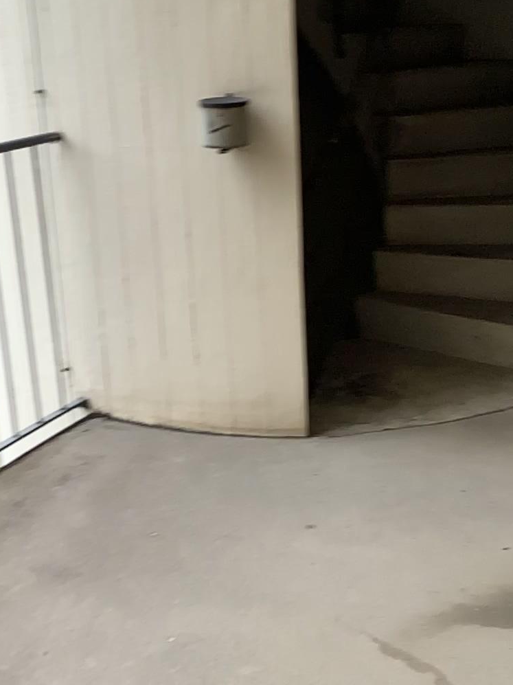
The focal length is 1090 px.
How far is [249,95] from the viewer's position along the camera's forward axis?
342cm

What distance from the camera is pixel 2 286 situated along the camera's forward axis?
13.2ft

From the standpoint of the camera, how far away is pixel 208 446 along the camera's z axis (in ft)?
12.1

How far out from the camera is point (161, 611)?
8.90 feet

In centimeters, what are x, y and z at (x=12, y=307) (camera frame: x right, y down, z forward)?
(-89, -13, 404)

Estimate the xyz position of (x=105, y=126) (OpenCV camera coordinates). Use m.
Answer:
(-0.50, -0.71, 3.61)

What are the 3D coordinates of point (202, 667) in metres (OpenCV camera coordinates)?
(-0.12, 0.73, 2.48)

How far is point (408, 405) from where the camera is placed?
4034 millimetres

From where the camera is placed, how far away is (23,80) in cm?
377

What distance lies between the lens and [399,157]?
488 cm

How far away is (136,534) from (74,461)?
0.59 m

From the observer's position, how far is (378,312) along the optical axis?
4.76m

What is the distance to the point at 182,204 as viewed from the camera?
11.8ft
